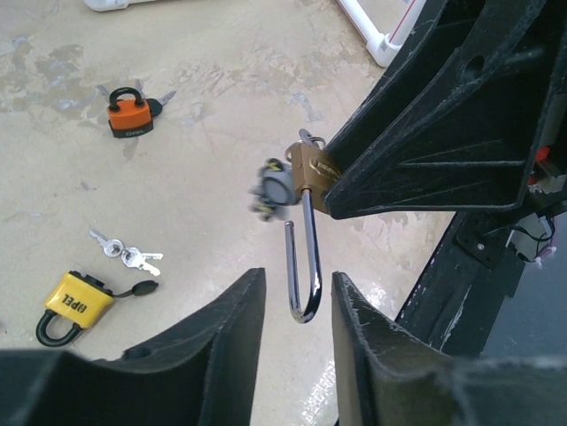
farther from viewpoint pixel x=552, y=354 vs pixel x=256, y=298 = pixel x=552, y=354
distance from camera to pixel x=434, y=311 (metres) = 0.463
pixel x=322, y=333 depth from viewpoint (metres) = 0.427
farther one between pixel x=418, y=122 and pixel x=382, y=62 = pixel x=382, y=62
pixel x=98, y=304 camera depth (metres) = 0.365
